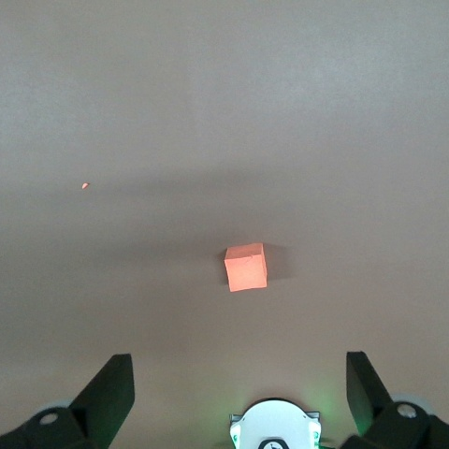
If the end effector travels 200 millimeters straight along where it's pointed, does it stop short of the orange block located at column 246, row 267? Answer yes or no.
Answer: yes
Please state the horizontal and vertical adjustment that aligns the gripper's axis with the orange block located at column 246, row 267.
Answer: 14 millimeters to the left, 57 millimeters down
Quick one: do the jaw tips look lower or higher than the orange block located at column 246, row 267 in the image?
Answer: lower
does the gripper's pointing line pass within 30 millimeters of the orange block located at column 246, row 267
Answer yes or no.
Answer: no
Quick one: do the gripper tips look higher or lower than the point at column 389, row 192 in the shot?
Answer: lower
